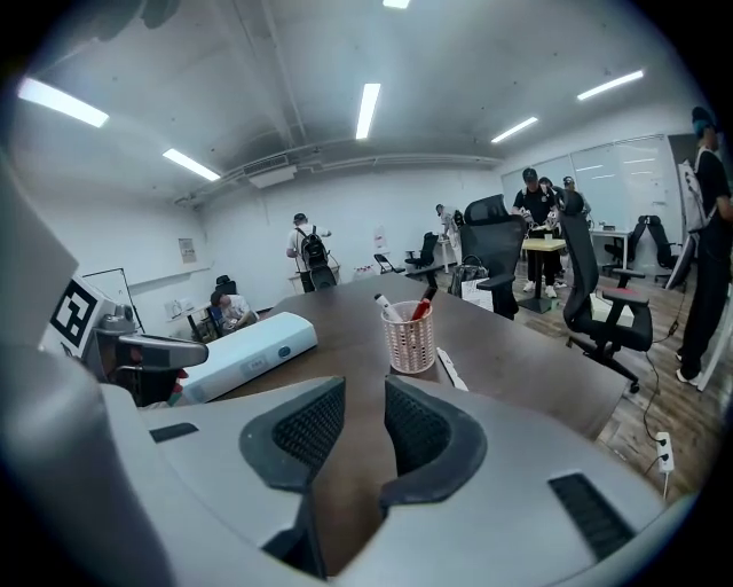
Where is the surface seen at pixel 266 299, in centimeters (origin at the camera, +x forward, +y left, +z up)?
(377.9, 232.3, -20.4)

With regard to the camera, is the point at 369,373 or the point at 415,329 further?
the point at 369,373

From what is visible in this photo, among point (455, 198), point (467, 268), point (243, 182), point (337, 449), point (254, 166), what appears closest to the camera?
point (337, 449)

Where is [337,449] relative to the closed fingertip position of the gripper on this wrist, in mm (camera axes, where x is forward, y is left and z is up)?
(57, 25, -138)

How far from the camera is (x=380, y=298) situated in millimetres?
296

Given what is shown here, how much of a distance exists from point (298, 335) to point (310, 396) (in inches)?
13.40

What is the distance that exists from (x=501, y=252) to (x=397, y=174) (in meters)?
3.802

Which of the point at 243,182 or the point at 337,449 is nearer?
the point at 337,449

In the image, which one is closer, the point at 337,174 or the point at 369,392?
the point at 369,392

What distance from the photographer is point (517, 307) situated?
84.1cm

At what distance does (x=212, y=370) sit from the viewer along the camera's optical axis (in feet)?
0.863

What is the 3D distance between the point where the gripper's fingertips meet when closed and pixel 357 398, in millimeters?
176

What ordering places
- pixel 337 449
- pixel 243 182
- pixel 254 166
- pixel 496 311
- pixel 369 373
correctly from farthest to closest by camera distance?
pixel 243 182, pixel 254 166, pixel 496 311, pixel 369 373, pixel 337 449

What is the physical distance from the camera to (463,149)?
3368 millimetres

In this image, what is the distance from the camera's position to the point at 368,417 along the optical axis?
20.4 cm

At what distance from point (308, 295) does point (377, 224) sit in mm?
3226

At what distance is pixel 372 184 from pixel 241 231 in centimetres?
327.6

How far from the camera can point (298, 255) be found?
227.8 cm

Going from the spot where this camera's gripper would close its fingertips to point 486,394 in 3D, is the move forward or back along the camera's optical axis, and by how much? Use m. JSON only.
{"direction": "forward", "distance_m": 0.080}

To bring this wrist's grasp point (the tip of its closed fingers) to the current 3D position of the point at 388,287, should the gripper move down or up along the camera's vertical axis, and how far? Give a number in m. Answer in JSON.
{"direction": "up", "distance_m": 0.073}

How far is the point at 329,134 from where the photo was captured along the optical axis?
8.994 feet

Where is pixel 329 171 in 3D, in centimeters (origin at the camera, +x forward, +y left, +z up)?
(346.8, 80.3, 275.2)

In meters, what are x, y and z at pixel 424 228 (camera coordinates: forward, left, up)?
(3.959, -1.466, 1.527)

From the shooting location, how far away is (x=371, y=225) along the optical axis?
3804 mm

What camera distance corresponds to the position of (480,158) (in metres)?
3.381

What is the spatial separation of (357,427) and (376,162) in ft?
13.907

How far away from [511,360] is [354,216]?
3.970 m
